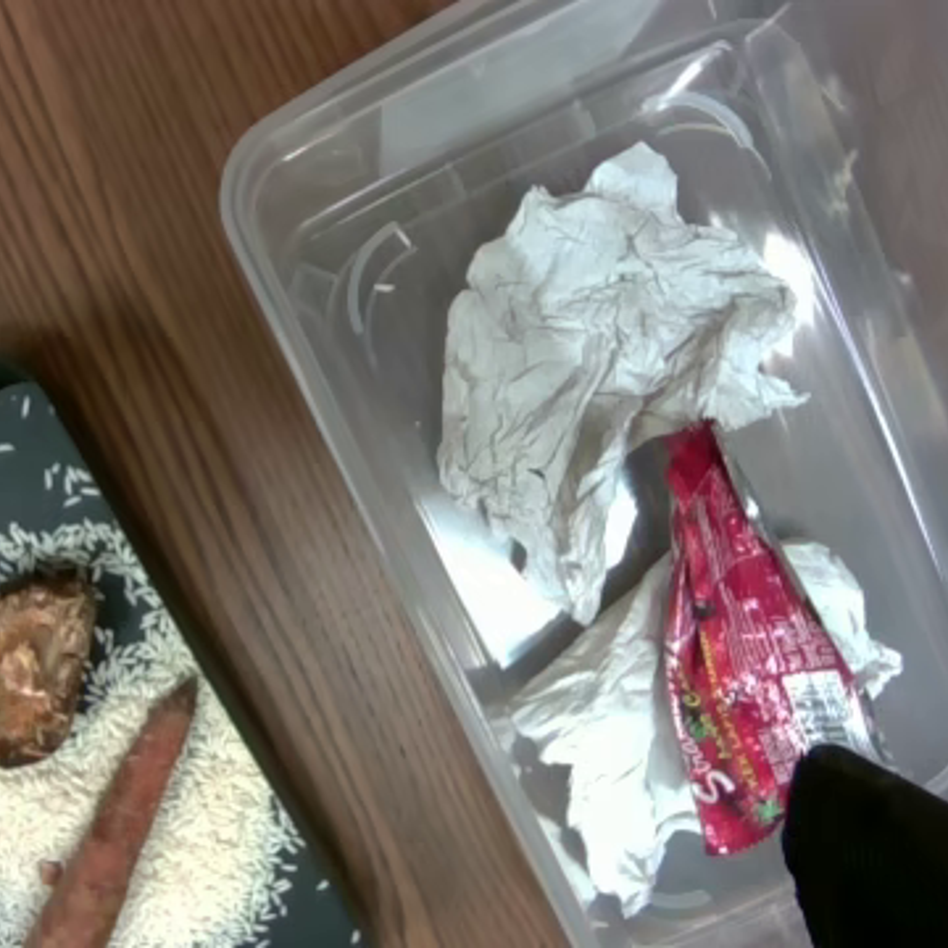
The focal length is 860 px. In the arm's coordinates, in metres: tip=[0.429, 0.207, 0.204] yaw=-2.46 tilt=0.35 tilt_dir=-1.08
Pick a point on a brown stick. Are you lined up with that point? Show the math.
Brown stick: at (82, 907)
Spot straight below the gripper: (339, 503)
Offset right in the image ≈ -0.086 m
Offset up in the image ≈ -0.135 m
Image right, in the arm's axes = (cos(yaw), sin(yaw)) = (cos(-2.46), sin(-2.46)) = (-0.777, -0.630)
Image up, in the arm's axes = (-sin(yaw), cos(yaw)) = (0.630, -0.777)
Move = offset right · image right + offset up · image up = -0.086 · (-0.777, -0.630) + (-0.135) · (0.630, -0.777) = (-0.018, 0.159) m
Target = tip + move = (0.429, 0.207) + (-0.018, 0.159) = (0.411, 0.366) m
Length of the move = √((-0.018)² + 0.159²) = 0.160 m
Lined up (within 0.02 m)? 0.160 ≥ 0.02, so no
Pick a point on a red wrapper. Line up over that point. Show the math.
Red wrapper: at (757, 672)
Spot straight below the gripper: (339, 503)
Offset right in the image ≈ 0.133 m
Offset up in the image ≈ -0.047 m
Image right, in the arm's axes = (cos(yaw), sin(yaw)) = (cos(-2.46), sin(-2.46)) = (-0.777, -0.630)
Image up, in the arm's axes = (-sin(yaw), cos(yaw)) = (0.630, -0.777)
Move = offset right · image right + offset up · image up = 0.133 · (-0.777, -0.630) + (-0.047) · (0.630, -0.777) = (-0.133, -0.047) m
Target = tip + move = (0.429, 0.207) + (-0.133, -0.047) = (0.296, 0.160) m
Length of the move = √((-0.133)² + (-0.047)²) = 0.141 m
Lined up to begin with (within 0.02 m)? 0.141 ≥ 0.02, so no
